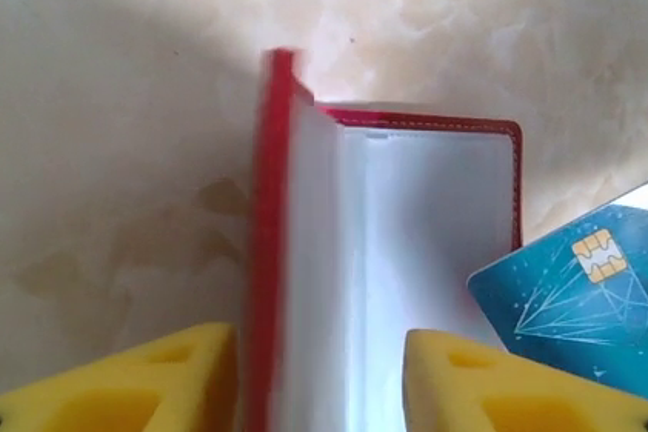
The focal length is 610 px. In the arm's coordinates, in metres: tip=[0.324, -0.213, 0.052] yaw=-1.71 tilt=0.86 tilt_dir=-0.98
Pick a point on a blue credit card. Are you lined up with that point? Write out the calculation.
Blue credit card: at (633, 300)
Spot straight below the gripper: (197, 314)
Offset right in the image ≈ 0.079 m
Offset up in the image ≈ 0.001 m
Image right, in the arm's axes = (cos(yaw), sin(yaw)) = (cos(-1.71), sin(-1.71)) = (-0.139, -0.990)
Image up, in the arm's axes = (-sin(yaw), cos(yaw)) = (0.990, -0.139)
Move = offset right × image right + offset up × image up = 0.079 × (-0.139, -0.990) + 0.001 × (0.990, -0.139) = (-0.010, -0.078) m
Target = tip + move = (0.324, -0.213) + (-0.010, -0.078) = (0.314, -0.291) m
Distance to move = √((-0.010)² + (-0.078)²) = 0.079 m
Lined up (within 0.02 m)? 0.079 ≥ 0.02, so no
